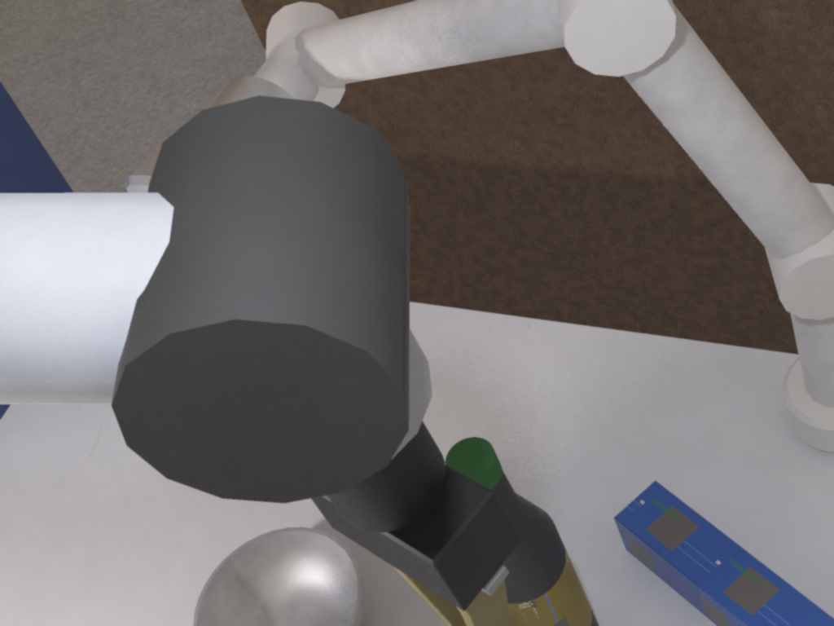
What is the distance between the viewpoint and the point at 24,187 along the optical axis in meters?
1.37

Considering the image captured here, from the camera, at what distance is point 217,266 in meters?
0.53

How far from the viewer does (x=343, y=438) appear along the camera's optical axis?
0.55 meters

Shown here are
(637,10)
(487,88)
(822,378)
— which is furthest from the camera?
(487,88)

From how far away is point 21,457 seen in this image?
1.34m

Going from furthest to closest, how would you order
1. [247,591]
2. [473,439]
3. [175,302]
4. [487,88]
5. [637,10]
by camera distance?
[487,88] > [247,591] > [473,439] > [637,10] > [175,302]

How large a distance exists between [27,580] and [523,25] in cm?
65.3

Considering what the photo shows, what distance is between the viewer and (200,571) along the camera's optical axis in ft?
3.94

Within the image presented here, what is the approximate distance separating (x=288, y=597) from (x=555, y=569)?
276mm

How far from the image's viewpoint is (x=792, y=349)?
5.711 feet

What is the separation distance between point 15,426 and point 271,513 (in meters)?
0.29

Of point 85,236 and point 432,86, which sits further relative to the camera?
point 432,86

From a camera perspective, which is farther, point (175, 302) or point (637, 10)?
point (637, 10)

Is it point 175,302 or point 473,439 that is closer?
point 175,302

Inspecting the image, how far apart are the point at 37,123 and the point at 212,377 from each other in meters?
2.49

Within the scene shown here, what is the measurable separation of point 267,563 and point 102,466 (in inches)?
8.84

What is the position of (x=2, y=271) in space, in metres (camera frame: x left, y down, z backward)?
(0.148, -0.015, -0.546)

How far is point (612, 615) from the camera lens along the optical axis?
106.3cm

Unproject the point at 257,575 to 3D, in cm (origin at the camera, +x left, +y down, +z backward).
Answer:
(12.0, 19.8, -115.5)

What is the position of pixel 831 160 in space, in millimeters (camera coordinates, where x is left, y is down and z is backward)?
(-401, -147, -1484)

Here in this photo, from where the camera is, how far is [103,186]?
2.71 m

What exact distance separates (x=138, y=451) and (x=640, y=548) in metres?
0.57

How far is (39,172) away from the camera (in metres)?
1.39
